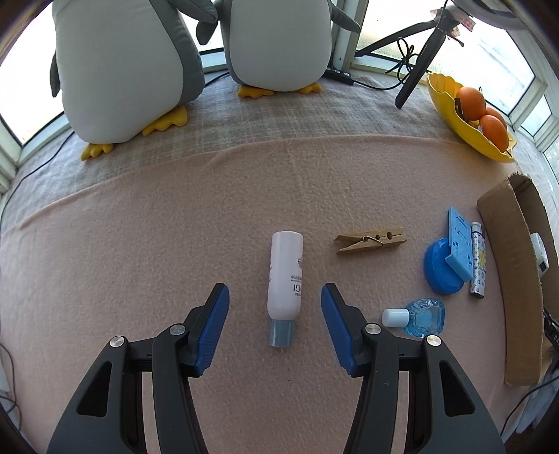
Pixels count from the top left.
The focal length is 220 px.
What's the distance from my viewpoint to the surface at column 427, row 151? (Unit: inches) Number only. 7.8
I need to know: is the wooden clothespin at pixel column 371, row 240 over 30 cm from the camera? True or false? false
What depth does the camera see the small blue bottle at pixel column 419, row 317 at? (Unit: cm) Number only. 11.9
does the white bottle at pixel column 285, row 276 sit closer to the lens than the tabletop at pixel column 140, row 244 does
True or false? true
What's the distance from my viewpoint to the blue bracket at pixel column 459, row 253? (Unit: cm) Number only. 13.0
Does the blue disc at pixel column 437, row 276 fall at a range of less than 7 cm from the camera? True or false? false
